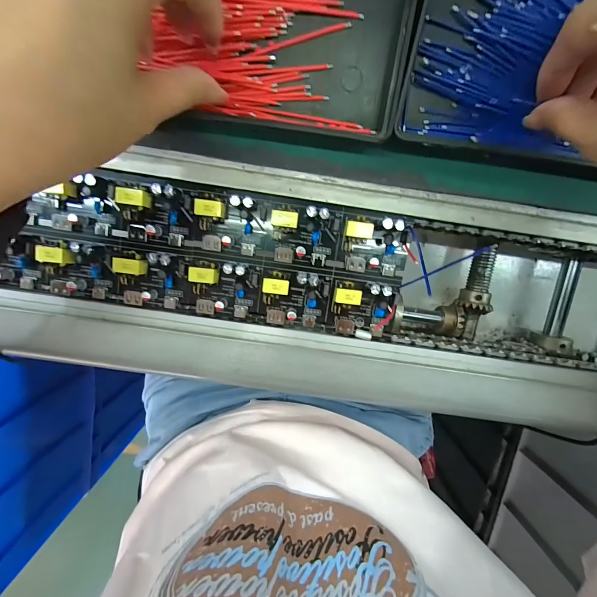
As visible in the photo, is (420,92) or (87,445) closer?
(420,92)

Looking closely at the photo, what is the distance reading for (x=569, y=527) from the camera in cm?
51.9

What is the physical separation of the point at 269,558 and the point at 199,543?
0.047 metres

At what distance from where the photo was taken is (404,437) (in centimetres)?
36.9

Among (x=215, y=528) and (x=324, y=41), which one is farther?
(x=215, y=528)

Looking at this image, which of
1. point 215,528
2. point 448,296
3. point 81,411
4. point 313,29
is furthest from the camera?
point 81,411

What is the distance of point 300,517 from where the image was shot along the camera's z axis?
228 millimetres

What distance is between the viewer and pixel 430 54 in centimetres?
17.7

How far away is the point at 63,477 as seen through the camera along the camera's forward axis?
66.4 cm

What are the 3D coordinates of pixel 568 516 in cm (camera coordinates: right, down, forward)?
(46.3, 37.4, 52.4)

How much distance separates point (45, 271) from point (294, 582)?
10.69 inches

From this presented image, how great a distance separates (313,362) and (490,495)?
2.491 ft

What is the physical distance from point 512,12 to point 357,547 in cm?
33.8

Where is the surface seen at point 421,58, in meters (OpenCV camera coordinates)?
(0.072, -0.140, 0.178)

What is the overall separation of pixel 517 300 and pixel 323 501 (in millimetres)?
293

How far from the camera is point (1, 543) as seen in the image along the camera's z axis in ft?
1.712

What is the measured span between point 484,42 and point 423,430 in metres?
0.366

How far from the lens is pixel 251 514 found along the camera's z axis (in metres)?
0.207

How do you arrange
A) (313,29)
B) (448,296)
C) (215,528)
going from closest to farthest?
(313,29)
(215,528)
(448,296)

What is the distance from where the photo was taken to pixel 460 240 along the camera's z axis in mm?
302

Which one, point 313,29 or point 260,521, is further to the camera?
point 260,521

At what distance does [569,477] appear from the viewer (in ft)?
1.818

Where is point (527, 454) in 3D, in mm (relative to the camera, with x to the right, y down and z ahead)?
(470, 321, 625)
